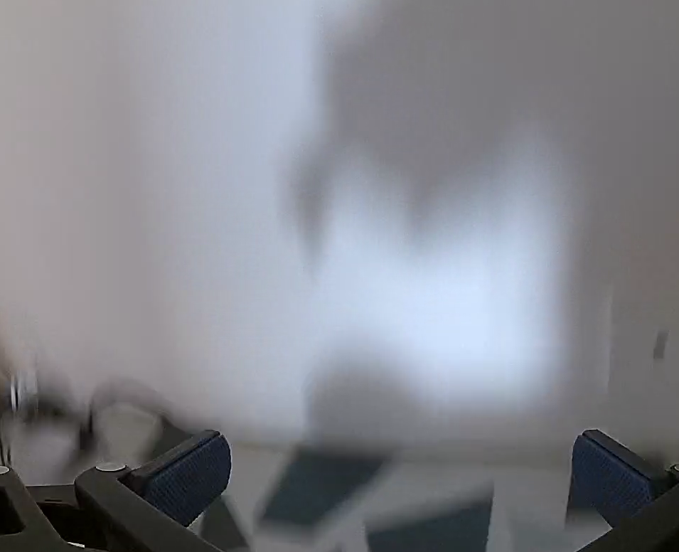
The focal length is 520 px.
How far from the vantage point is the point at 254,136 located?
419 mm

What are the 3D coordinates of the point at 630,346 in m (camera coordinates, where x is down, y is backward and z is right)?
(0.054, -0.372, 0.226)

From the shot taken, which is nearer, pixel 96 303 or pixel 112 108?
pixel 112 108

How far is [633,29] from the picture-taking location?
0.957 feet

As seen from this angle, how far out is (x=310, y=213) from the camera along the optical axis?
1.418 feet

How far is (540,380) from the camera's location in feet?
1.356

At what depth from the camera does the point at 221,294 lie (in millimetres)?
494

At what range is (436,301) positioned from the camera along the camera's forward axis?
42.6 centimetres

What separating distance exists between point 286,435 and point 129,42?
0.394 metres

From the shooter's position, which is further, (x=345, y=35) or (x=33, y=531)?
(x=345, y=35)

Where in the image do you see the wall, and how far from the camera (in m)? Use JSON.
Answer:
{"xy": [142, 97], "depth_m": 0.438}

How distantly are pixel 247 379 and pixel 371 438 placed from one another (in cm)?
14.1

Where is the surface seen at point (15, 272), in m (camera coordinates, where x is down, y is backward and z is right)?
(-0.010, -0.603, -0.422)

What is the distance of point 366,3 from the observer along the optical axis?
35.4 cm

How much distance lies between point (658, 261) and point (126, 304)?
508 millimetres

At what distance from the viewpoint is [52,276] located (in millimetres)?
574

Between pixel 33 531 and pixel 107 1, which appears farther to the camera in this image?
pixel 107 1

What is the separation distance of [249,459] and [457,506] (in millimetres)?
201
